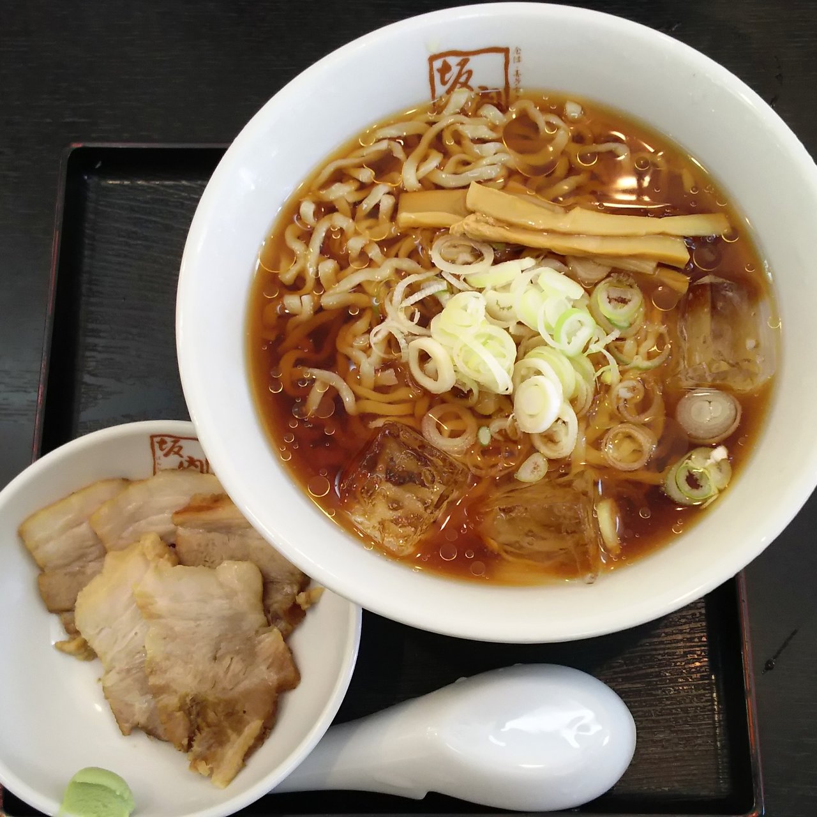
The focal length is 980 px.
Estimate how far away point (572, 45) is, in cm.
32.3
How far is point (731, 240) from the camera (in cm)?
33.6
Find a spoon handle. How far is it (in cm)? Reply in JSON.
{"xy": [367, 756], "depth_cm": 35.8}
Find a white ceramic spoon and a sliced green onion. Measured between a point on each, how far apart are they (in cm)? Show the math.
White ceramic spoon: at (486, 743), depth ≈ 35.0 cm
Sliced green onion: at (699, 476), depth ≈ 32.1 cm
Offset in the image plane ≈ 11.8 cm
Depth offset = 35.0 − 32.1 = 2.9 cm
Straight-line distance = √(offset in the image plane² + depth offset²) = √(11.8² + 2.9²) = 12.2 cm
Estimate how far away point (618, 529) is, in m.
0.326
